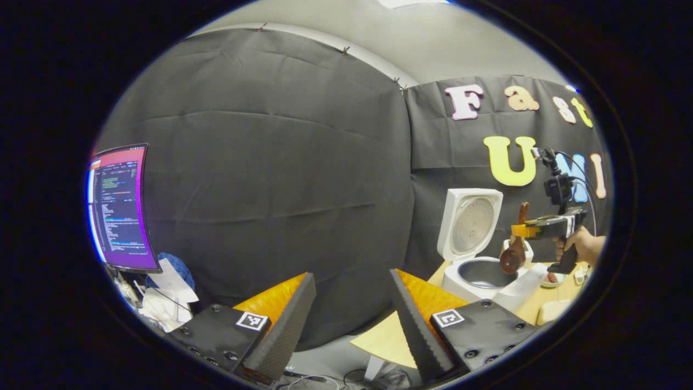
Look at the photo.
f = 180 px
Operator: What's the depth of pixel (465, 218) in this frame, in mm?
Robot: From the viewpoint of this photo, pixel (465, 218) is 449 mm away.
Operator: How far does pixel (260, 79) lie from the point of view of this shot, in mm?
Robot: From the lens, pixel (260, 79) is about 473 mm away.
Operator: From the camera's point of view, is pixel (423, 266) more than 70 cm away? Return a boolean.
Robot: True
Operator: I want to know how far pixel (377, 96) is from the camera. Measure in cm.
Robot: From the viewpoint of this photo, pixel (377, 96) is 102.0 cm away.
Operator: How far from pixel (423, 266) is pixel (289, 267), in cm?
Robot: Pixel (423, 266) lies at a distance from pixel (289, 267) of about 90.9 cm.
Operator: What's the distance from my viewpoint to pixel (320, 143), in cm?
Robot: The estimated depth of pixel (320, 143) from the camera is 70.2 cm.
